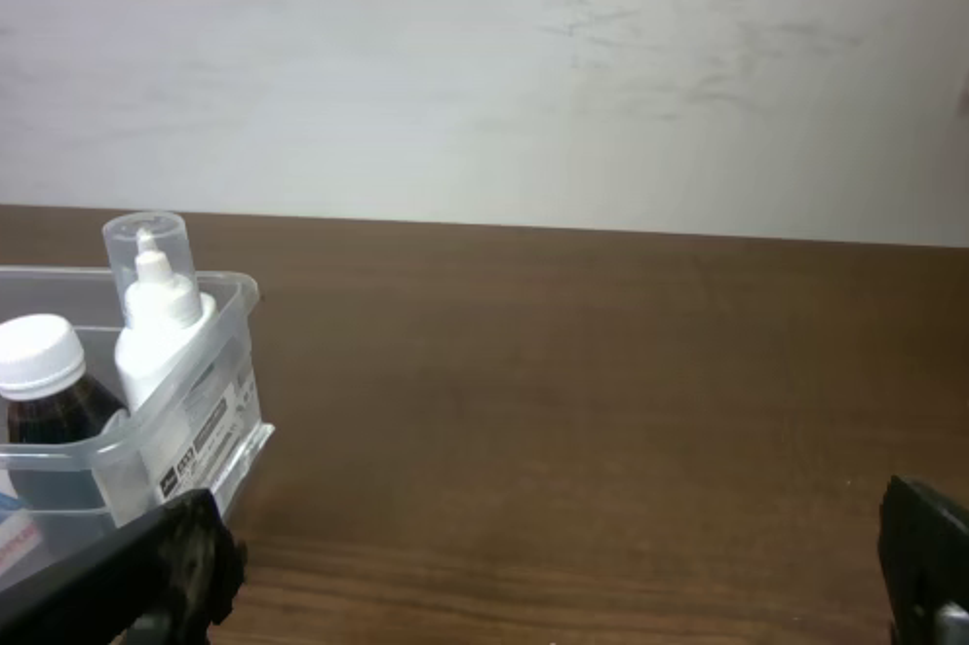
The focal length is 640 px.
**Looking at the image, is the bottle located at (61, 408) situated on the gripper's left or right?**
Left

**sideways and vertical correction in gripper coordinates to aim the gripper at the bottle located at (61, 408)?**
Left: 7.3 in, then down: 2.9 in

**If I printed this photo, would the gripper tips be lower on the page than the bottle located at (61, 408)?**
Yes

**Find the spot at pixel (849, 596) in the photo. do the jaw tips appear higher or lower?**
Higher

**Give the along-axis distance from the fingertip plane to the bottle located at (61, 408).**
~5.3 in

